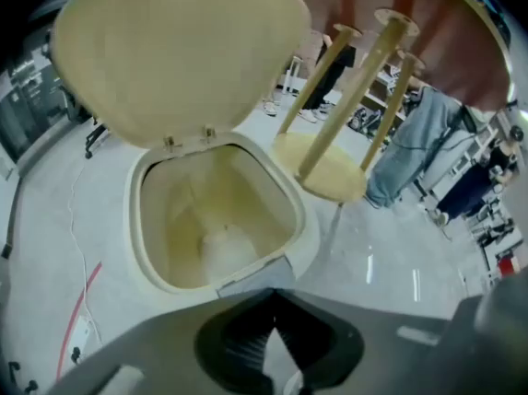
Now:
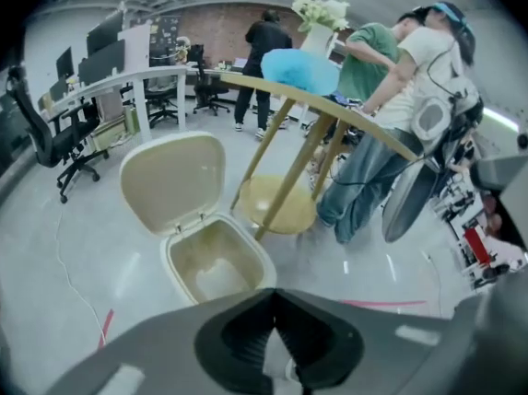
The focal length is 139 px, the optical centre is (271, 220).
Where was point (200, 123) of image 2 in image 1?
hidden
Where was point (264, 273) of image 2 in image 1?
[294, 232]
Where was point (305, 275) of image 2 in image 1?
[336, 269]
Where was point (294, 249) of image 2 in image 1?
[327, 234]
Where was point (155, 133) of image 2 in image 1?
hidden
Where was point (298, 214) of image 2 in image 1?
[344, 181]
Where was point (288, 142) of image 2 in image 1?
hidden
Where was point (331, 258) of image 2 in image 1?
[369, 254]
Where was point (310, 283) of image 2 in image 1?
[342, 279]
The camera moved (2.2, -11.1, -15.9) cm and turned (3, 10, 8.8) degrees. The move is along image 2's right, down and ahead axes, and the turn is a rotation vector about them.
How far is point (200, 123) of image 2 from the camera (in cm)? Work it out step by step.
Same point in image 1: hidden, so can't triangulate
Depth ≈ 164.2 cm
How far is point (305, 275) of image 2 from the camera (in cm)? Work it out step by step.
Same point in image 1: (336, 269)
Lens distortion: too large to triangulate
Depth ≈ 74.2 cm
